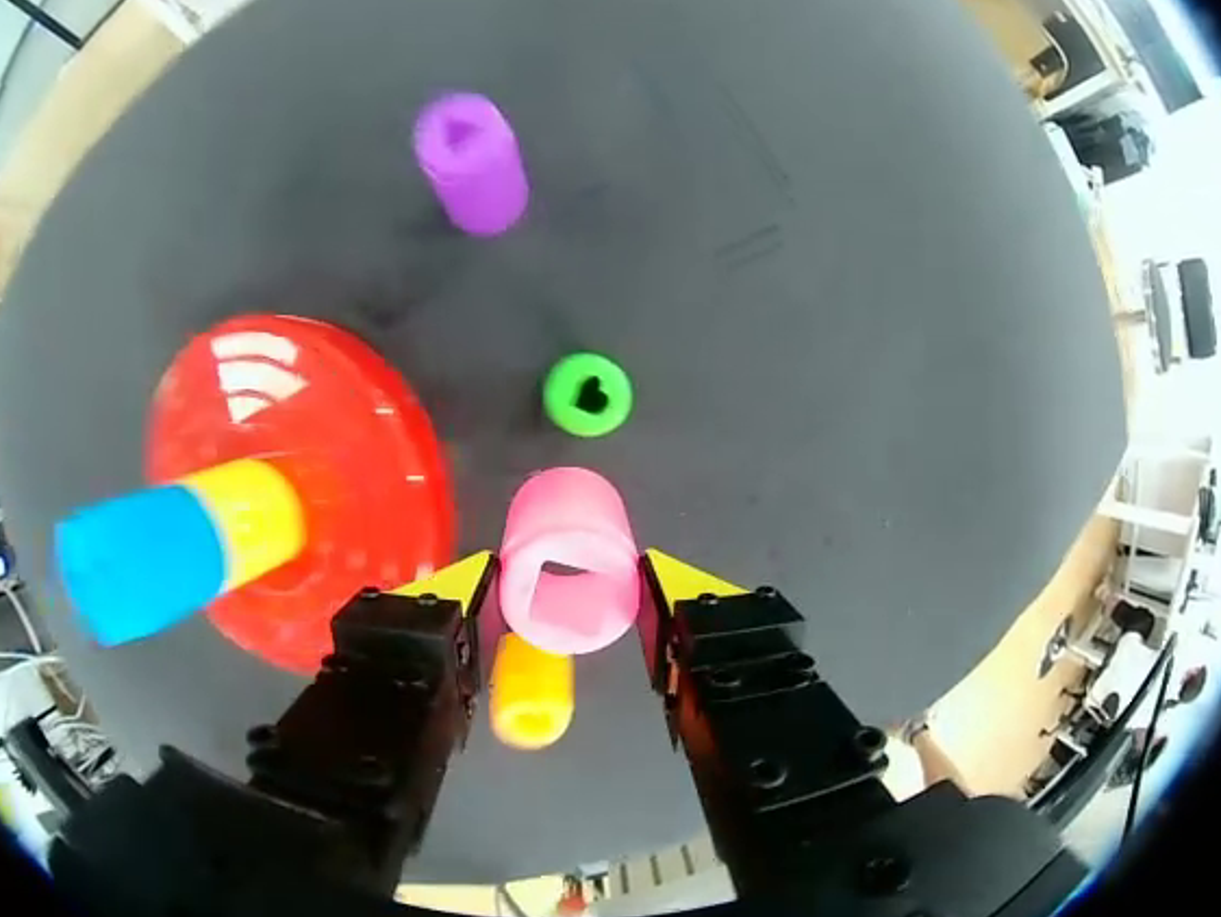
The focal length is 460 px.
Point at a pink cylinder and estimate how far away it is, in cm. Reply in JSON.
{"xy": [570, 557], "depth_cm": 10.2}
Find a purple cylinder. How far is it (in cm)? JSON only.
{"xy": [463, 135], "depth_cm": 13.4}
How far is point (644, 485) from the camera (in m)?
0.192
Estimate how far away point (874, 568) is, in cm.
19.9
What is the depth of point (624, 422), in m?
0.191
